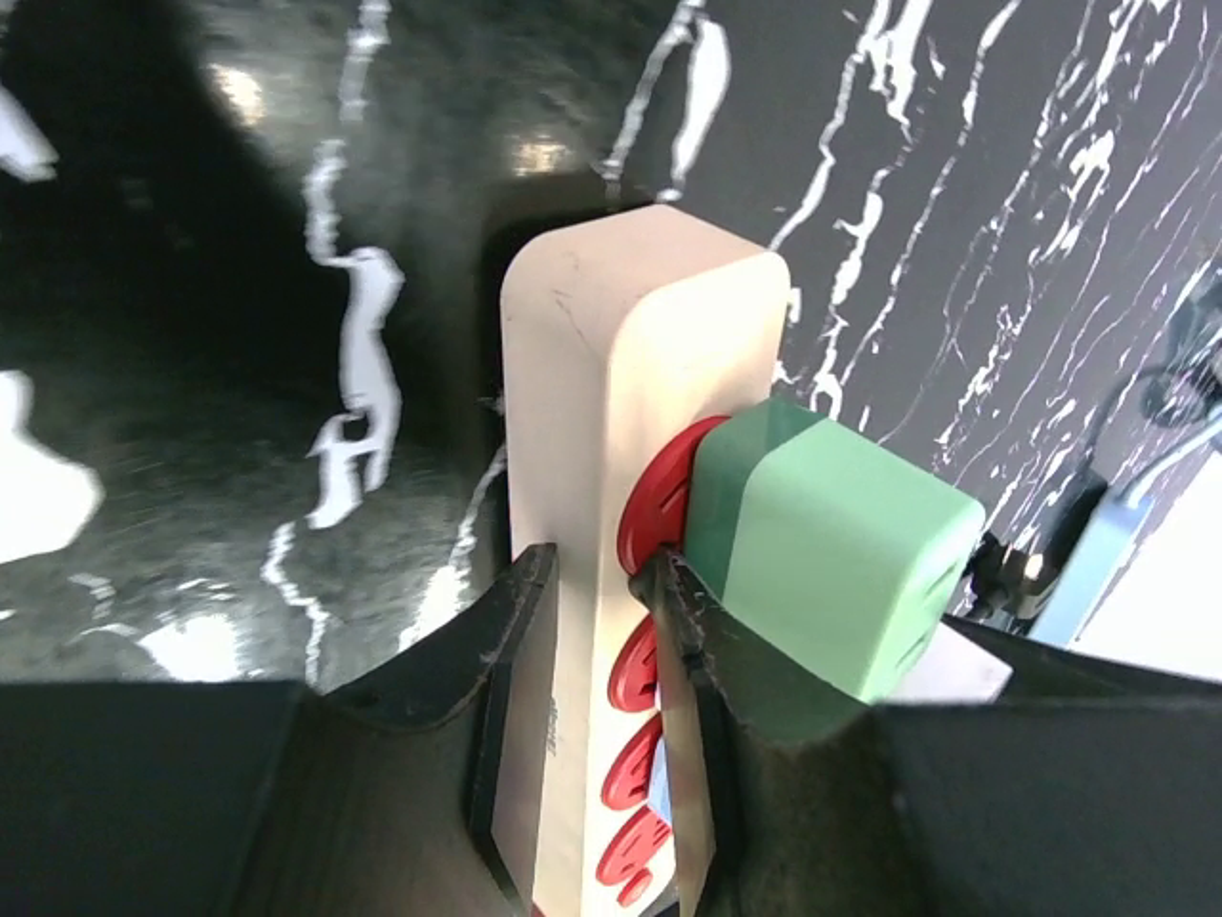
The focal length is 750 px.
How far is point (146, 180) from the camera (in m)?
0.094
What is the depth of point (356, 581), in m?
0.149
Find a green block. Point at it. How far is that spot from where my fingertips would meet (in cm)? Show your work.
Where the fingertips would meet: pixel (604, 562), depth ≈ 14.9 cm
Green block: pixel (833, 545), depth ≈ 11.9 cm
Forward = object depth - fingertip depth = 11.9 - 14.9 = -3.0 cm
Right of the fingertips ≈ 3.7 cm
Down from the fingertips ≈ -0.7 cm
Total distance = √(forward² + right² + down²) = √((-3.0)² + 3.7² + (-0.7)²) = 4.8 cm
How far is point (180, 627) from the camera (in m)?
0.131
